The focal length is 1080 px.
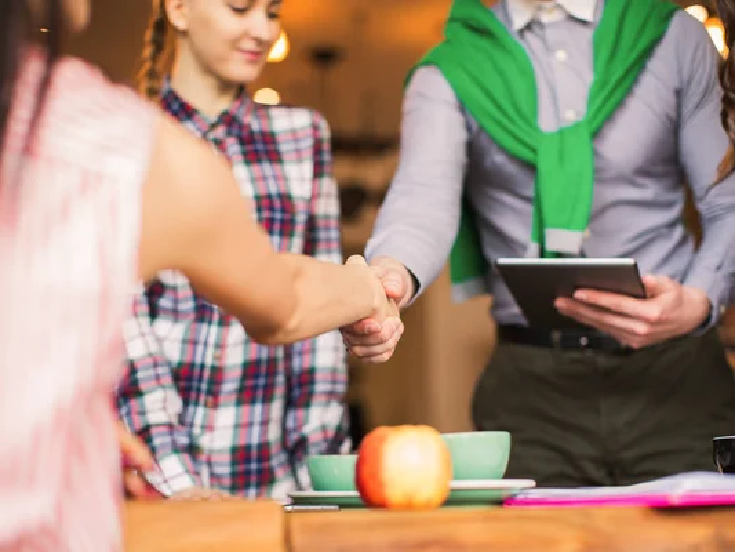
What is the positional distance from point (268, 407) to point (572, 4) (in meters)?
0.89

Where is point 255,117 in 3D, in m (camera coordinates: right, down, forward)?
(-0.20, -0.29, 1.99)

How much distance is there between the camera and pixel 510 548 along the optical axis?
874 mm

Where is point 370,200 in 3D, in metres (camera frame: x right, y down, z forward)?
(0.02, -0.64, 9.23)

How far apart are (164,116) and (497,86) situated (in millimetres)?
1165

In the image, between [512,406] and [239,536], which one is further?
[512,406]

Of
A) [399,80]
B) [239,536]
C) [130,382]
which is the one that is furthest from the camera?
[399,80]

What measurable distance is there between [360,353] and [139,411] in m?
0.45

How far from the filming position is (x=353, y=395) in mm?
11695

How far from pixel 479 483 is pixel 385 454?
92 mm

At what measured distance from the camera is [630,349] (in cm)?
184

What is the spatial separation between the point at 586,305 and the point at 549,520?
0.82 metres

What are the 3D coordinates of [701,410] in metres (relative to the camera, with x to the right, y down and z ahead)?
(0.57, 0.23, 1.84)

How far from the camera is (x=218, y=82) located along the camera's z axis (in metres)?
1.96

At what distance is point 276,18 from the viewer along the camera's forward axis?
1972 millimetres

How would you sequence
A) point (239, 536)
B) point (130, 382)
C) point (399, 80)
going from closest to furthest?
point (239, 536)
point (130, 382)
point (399, 80)

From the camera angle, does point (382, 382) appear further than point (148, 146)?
Yes

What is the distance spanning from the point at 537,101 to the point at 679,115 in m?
0.25

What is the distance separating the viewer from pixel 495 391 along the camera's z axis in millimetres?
1902

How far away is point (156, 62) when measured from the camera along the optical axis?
2.08 meters

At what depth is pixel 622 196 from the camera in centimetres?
187

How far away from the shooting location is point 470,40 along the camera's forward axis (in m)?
1.97
